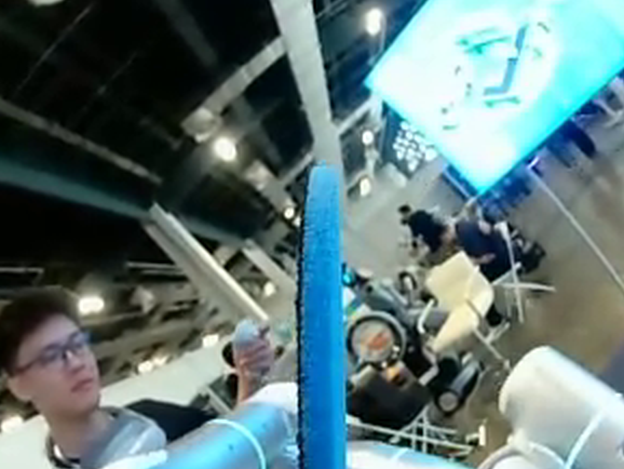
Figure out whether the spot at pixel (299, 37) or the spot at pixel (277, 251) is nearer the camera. The spot at pixel (299, 37).
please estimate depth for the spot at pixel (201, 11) 15.2 ft.
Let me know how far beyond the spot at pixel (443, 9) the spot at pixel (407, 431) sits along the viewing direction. 3.7 ft.
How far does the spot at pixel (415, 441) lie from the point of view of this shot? 8.9 ft.
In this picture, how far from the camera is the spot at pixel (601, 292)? 9.3 ft.
